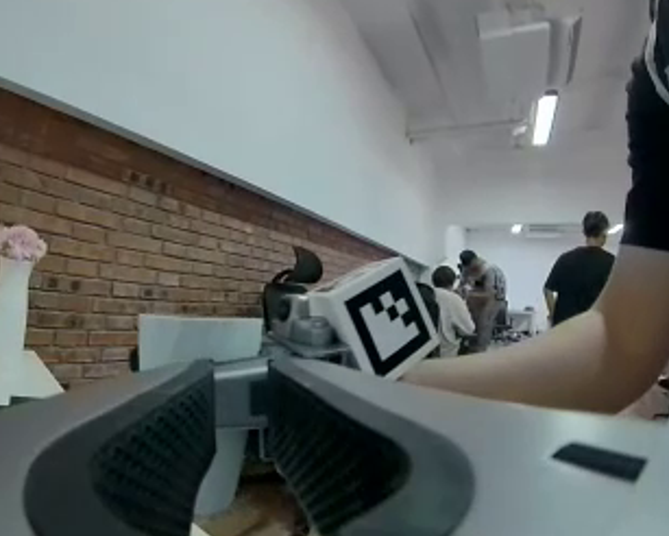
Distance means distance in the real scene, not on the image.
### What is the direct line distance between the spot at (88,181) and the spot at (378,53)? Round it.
It's about 272 cm.

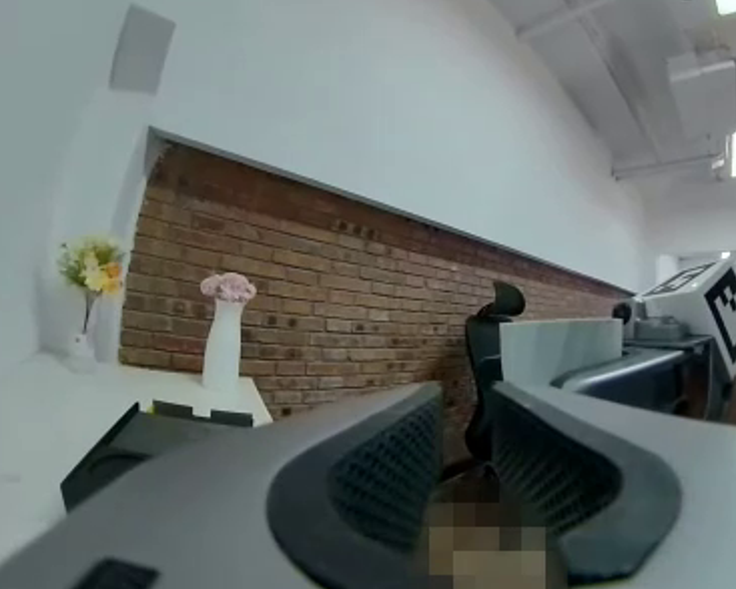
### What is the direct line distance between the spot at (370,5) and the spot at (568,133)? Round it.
It's about 193 cm.

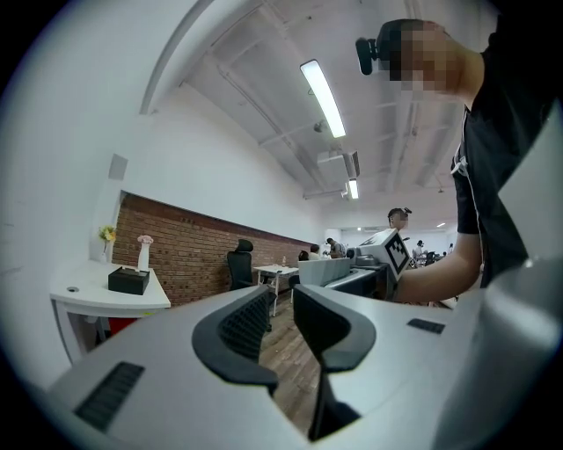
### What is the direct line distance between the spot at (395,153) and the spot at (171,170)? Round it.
It's about 424 cm.

